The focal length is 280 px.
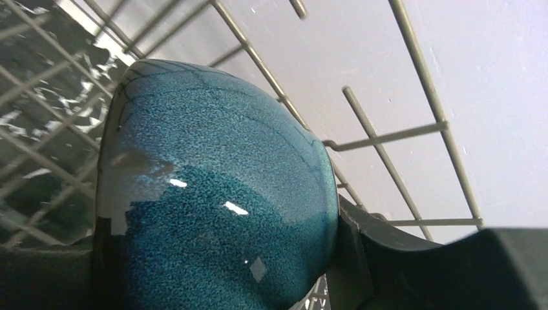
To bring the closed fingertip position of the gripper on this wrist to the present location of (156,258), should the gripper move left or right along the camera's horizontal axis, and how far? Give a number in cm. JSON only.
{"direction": "left", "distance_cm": 1.9}

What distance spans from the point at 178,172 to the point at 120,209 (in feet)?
0.048

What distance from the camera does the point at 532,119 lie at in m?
0.235

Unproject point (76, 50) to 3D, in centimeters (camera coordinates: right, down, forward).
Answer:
(-16.9, -9.2, 23.6)

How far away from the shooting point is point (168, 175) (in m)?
0.066

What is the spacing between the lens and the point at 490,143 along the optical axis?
10.50 inches

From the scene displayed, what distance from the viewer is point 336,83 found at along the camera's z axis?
0.264 m

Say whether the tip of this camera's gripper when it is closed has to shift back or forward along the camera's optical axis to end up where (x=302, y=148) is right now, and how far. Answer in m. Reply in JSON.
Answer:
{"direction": "back", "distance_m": 0.059}

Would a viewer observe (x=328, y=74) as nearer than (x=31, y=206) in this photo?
No

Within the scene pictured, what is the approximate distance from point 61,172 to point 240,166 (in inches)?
8.27

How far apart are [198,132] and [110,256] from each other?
0.037 m

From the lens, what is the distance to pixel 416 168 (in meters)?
0.328

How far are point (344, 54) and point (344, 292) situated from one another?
7.63 inches

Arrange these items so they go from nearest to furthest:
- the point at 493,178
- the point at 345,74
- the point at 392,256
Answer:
the point at 392,256
the point at 345,74
the point at 493,178

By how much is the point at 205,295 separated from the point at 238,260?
11 millimetres

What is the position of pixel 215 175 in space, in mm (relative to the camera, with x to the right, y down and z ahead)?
(-15, 4, 70)

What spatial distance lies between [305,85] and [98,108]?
189 millimetres

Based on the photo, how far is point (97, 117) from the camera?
241 mm

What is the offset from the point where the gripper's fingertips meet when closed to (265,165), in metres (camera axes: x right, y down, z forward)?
(0.005, -0.015, -0.071)

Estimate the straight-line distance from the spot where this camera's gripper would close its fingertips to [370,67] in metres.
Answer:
0.160

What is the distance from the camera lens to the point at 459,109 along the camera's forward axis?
0.808ft

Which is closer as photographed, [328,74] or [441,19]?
[441,19]

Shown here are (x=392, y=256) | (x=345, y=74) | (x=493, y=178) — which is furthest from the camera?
(x=493, y=178)

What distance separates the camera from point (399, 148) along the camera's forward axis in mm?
311

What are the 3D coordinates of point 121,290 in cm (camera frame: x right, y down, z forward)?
(-3.4, 2.9, 6.2)

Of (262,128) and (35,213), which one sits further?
(35,213)

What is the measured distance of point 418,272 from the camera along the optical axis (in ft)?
0.183
